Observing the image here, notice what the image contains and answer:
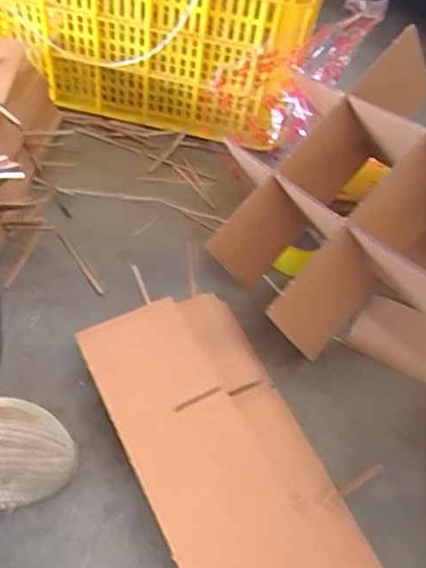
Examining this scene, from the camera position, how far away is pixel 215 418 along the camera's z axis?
0.59 metres

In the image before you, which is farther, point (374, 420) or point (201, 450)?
point (374, 420)

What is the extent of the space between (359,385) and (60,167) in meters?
0.52

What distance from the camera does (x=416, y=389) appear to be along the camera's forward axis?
68.6cm

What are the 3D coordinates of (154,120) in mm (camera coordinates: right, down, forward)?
(-100, -278, 880)

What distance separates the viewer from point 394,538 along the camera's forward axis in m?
0.60

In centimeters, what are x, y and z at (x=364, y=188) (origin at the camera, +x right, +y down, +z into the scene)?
(22.9, -14.6, 80.1)

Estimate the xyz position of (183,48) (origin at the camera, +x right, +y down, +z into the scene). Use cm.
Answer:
(-4.3, -35.0, 75.8)

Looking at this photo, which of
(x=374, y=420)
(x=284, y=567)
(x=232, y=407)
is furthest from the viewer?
(x=374, y=420)

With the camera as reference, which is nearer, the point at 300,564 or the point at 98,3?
the point at 300,564

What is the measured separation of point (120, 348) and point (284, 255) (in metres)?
0.28

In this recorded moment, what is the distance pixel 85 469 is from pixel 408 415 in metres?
0.38

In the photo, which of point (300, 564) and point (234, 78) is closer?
point (300, 564)

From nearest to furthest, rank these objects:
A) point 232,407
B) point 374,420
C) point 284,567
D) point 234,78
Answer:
point 284,567 → point 232,407 → point 374,420 → point 234,78

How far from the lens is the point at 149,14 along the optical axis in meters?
0.72

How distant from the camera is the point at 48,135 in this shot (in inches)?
30.99

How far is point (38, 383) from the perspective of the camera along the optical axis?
63.1cm

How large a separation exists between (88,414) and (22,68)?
1.700 feet

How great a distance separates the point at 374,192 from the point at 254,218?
0.598 ft

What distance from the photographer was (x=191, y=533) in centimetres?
52.5

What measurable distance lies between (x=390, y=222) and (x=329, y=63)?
0.777 feet

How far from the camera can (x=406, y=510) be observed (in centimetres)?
62.3

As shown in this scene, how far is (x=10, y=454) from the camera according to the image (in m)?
0.55
